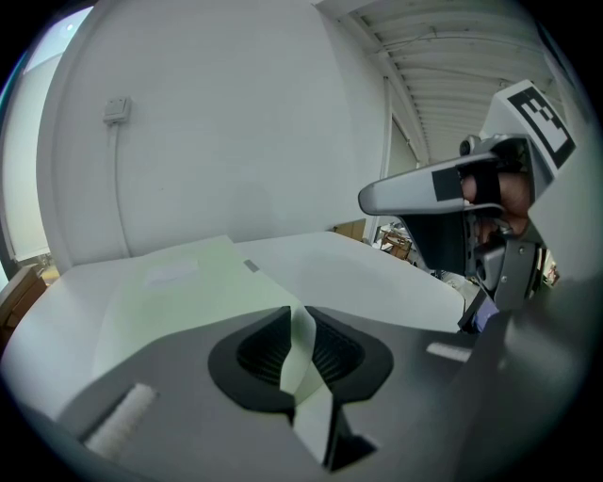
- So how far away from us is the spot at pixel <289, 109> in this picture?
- About 20.4 inches.
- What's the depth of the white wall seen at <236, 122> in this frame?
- About 16.5 inches.
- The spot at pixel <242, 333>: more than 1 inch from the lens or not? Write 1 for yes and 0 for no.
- 1
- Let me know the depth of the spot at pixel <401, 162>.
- About 87.3 inches.
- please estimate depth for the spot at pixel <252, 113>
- About 17.1 inches.
